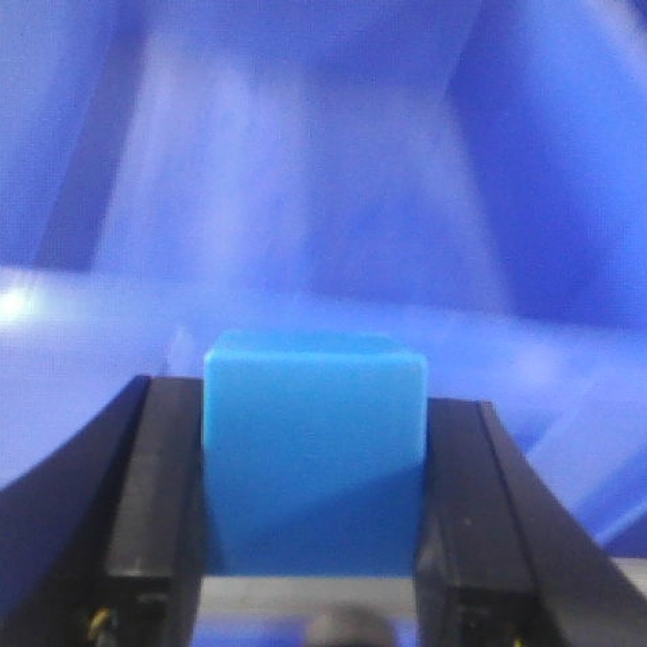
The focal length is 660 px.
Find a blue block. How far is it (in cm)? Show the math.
Pixel: (316, 414)
Edge pixels: (205, 453), (423, 456)
Span in pixels = √((423 − 205)² + (456 − 453)²) = 218 px
Real span ≈ 3.2 cm
Distance = focal length × real span / span in pixels = 660 × 3.2 / 218 = 9.7 cm
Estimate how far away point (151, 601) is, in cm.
7.5
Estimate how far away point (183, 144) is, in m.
0.519
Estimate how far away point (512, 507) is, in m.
0.085
